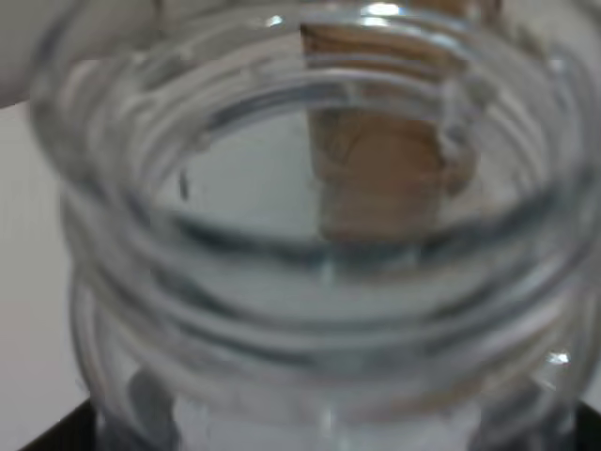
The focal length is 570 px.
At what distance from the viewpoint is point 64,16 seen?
0.313 m
